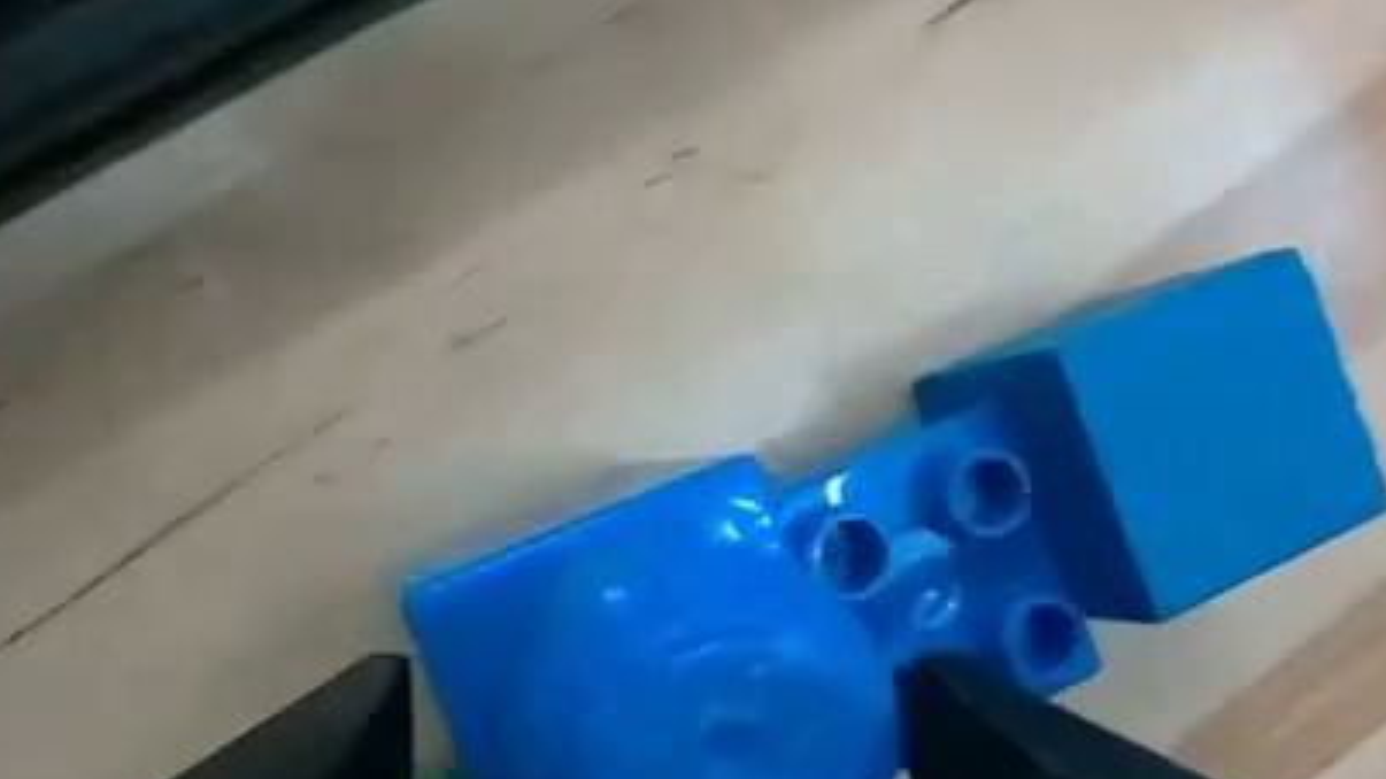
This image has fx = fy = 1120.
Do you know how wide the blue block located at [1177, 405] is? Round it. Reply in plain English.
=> About 3 cm, judging by the image.
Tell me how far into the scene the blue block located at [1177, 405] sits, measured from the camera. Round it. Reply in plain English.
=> It's about 11 cm away.
